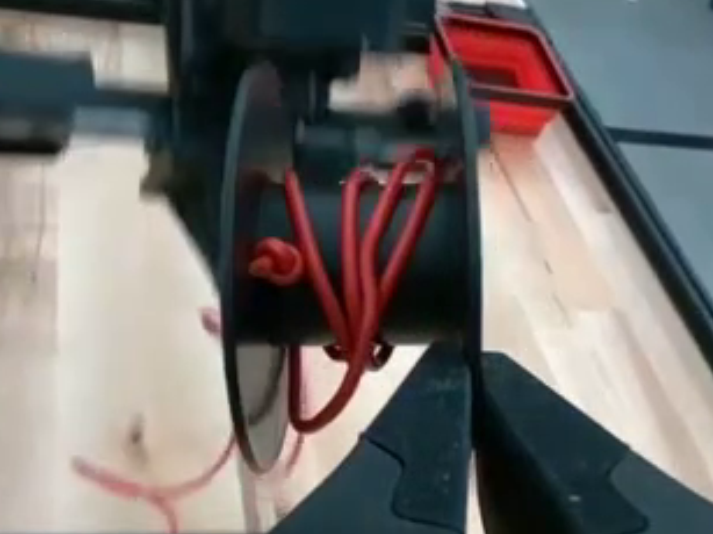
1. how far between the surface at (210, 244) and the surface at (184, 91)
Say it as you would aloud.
Six centimetres.
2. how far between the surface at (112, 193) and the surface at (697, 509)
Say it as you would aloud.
Forty-nine centimetres.
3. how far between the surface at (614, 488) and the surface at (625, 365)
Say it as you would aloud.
Fifty centimetres.
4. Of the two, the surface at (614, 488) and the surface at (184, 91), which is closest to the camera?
The surface at (614, 488).
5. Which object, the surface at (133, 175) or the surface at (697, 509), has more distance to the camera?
The surface at (133, 175).
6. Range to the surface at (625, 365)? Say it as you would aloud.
Fifty-three centimetres.
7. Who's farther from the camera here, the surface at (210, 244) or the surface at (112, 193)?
The surface at (112, 193).
